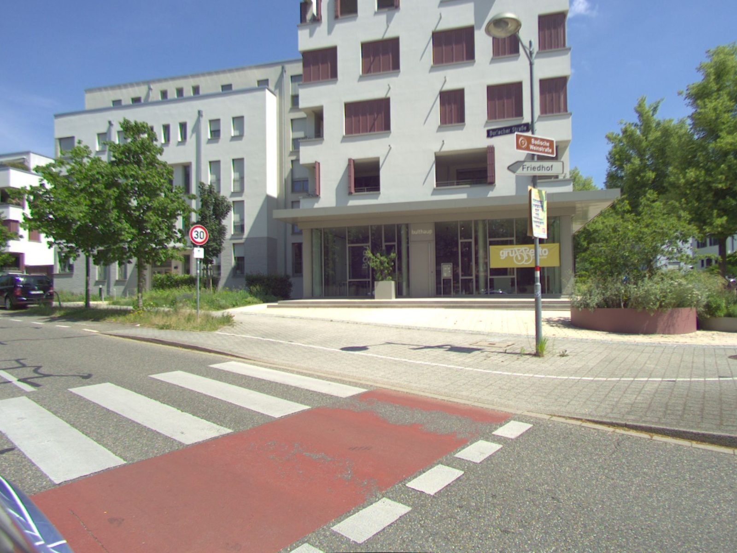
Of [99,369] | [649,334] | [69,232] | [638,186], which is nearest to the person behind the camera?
[99,369]

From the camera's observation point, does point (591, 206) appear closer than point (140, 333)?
No

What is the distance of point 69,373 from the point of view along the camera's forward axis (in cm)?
727

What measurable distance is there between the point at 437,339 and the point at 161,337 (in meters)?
6.63

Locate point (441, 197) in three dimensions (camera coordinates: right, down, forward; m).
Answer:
(3.45, -3.60, 21.43)

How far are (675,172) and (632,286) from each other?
20761mm

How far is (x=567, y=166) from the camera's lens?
319 inches

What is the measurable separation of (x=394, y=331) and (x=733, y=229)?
21356mm

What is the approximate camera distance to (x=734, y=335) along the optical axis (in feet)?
34.0

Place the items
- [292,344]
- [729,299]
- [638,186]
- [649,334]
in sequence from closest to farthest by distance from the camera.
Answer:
[292,344]
[649,334]
[729,299]
[638,186]

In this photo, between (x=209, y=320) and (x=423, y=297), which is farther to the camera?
(x=423, y=297)

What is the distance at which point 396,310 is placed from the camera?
58.6 feet

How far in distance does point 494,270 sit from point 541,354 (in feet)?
42.9

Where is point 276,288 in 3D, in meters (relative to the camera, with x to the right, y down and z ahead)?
(-5.24, 0.66, 26.35)

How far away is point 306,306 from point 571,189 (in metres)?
12.5

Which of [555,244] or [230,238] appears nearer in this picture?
[555,244]

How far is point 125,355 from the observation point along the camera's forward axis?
905 centimetres

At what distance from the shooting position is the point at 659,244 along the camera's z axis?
11.5 meters

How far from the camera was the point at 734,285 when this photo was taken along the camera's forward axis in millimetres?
11827

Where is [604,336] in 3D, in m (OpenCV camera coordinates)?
(5.51, 1.36, 10.58)

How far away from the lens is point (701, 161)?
2243 centimetres

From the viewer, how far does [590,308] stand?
11.7 m

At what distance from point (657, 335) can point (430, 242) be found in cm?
1197
